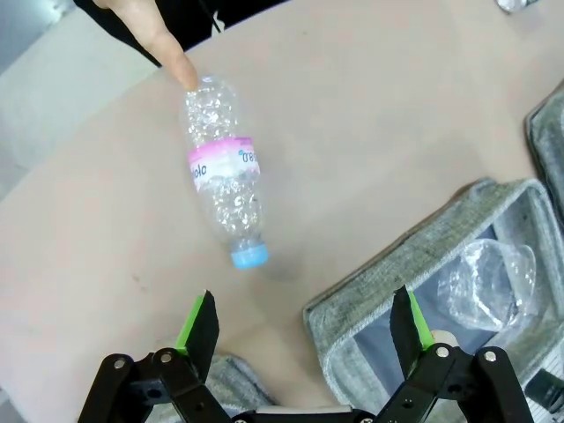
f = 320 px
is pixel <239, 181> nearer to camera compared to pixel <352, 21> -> Yes.
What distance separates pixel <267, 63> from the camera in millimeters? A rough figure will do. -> 298
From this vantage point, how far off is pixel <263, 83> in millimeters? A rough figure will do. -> 299
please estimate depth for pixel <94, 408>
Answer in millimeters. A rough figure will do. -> 69
